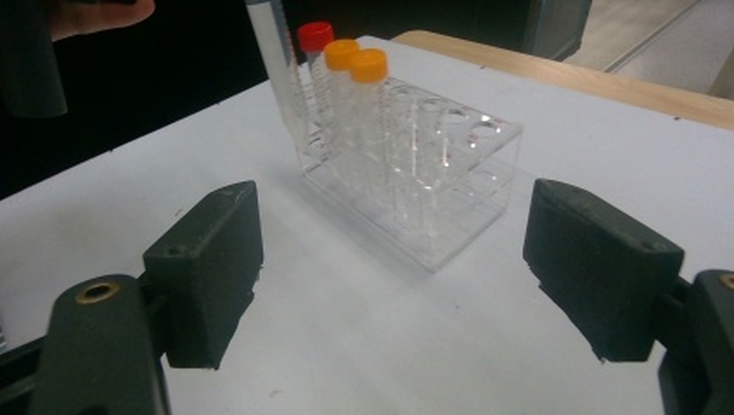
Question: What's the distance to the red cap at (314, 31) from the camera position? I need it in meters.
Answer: 0.223 meters

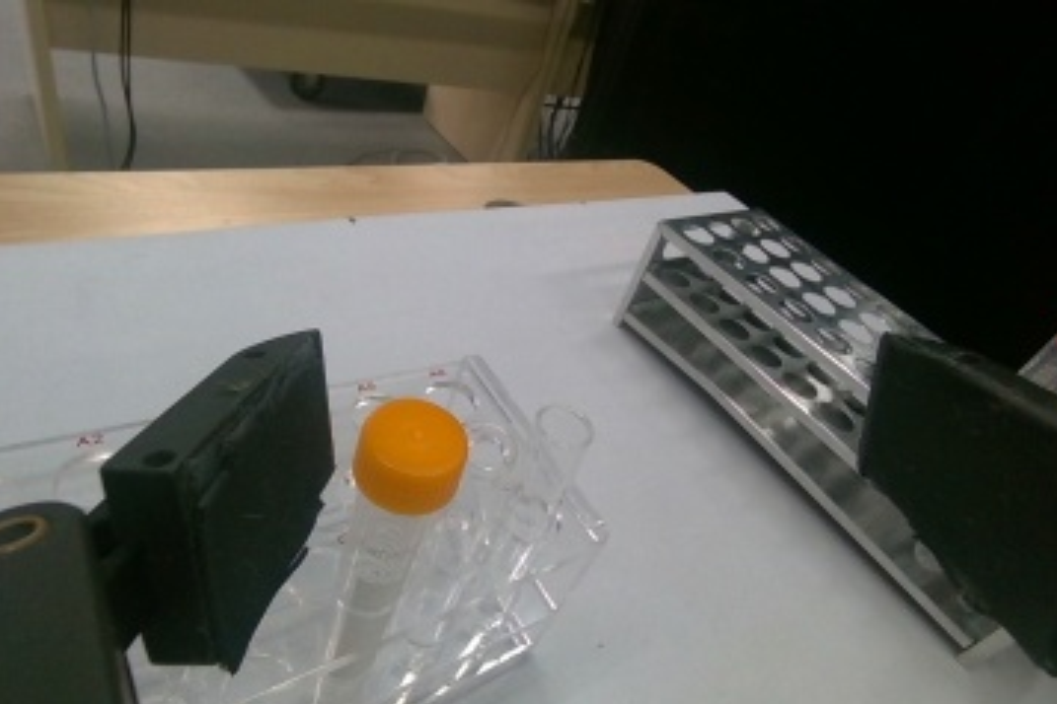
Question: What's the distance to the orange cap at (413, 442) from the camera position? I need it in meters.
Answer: 0.121 meters

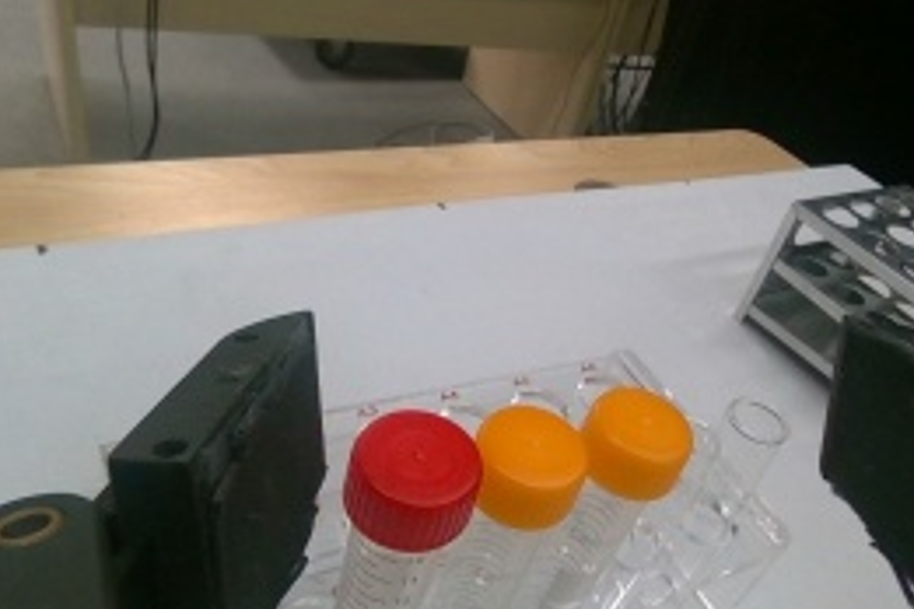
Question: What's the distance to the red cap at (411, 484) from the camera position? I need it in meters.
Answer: 0.114 meters

